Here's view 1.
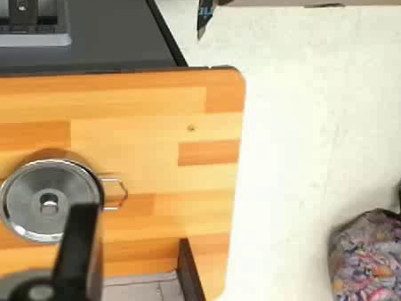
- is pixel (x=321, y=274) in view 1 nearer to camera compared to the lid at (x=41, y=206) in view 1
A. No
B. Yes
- A
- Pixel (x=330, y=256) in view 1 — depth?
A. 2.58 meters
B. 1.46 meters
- B
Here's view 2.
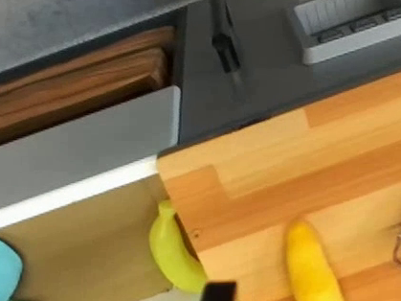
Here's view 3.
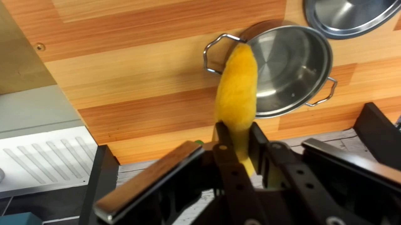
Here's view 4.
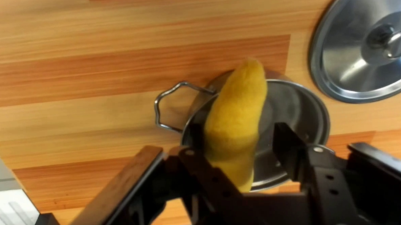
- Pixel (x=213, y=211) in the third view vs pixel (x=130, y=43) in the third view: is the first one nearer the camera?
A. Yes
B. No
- A
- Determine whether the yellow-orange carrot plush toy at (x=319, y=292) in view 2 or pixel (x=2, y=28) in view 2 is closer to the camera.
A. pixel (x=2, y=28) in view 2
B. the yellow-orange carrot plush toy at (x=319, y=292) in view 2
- B
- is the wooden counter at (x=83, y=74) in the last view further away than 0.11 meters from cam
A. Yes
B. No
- A
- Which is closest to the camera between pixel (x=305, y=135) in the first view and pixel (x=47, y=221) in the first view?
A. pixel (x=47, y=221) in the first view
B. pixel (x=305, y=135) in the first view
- A
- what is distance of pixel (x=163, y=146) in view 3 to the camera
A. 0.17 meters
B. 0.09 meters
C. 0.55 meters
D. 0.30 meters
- D
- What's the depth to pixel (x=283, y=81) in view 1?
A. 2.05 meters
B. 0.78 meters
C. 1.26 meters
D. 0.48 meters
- C
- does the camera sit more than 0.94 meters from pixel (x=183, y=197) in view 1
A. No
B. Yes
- A
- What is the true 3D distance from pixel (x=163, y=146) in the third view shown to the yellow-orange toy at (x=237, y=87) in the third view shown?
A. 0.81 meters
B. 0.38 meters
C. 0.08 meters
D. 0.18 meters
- D
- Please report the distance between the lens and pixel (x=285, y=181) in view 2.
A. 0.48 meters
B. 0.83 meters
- A
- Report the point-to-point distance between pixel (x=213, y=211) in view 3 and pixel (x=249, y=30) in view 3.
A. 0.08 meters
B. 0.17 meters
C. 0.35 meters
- B
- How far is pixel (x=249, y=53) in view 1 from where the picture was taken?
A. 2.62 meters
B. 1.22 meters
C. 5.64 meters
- B
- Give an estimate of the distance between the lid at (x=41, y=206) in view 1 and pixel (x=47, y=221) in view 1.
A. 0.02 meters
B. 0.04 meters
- A
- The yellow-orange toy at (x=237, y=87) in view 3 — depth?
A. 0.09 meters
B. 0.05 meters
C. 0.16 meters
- C
